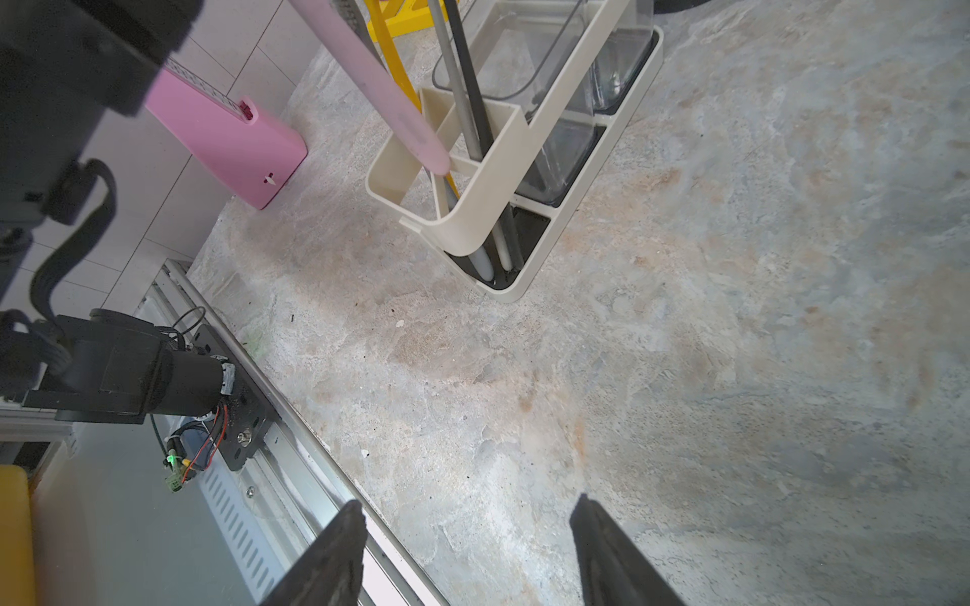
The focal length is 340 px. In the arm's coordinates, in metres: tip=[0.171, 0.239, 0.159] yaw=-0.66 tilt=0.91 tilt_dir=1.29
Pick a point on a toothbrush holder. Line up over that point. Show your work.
Toothbrush holder: pixel (524, 152)
Going straight down, the gripper lands at: (573, 483)
Offset right in the image ≈ 0.008 m, ignoring height (the point only appears left of the landing spot because of the viewpoint)
Offset up in the image ≈ 0.167 m
Image right, in the arm's axes = (cos(yaw), sin(yaw)) = (cos(-0.66), sin(-0.66)) = (0.790, -0.613)
Image up, in the arm's axes = (-sin(yaw), cos(yaw)) = (0.613, 0.790)
Move = offset right × image right + offset up × image up = 0.008 × (0.790, -0.613) + 0.167 × (0.613, 0.790) = (0.109, 0.127) m
Target = tip + move = (0.171, 0.239) + (0.109, 0.127) = (0.280, 0.366) m
Length of the move = √(0.109² + 0.127²) = 0.167 m
Lined up to begin with (within 0.02 m)? 0.167 ≥ 0.02, so no
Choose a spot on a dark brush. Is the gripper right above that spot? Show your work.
Dark brush: pixel (478, 102)
Going straight down, the gripper lands at: (573, 483)
Offset right in the image ≈ -0.008 m
Offset up in the image ≈ 0.180 m
Image right, in the arm's axes = (cos(yaw), sin(yaw)) = (cos(-0.66), sin(-0.66)) = (0.790, -0.613)
Image up, in the arm's axes = (-sin(yaw), cos(yaw)) = (0.613, 0.790)
Move = offset right × image right + offset up × image up = -0.008 × (0.790, -0.613) + 0.180 × (0.613, 0.790) = (0.104, 0.147) m
Target = tip + move = (0.171, 0.239) + (0.104, 0.147) = (0.275, 0.386) m
Length of the move = √(0.104² + 0.147²) = 0.180 m
Lined up (within 0.02 m)? 0.180 ≥ 0.02, so no
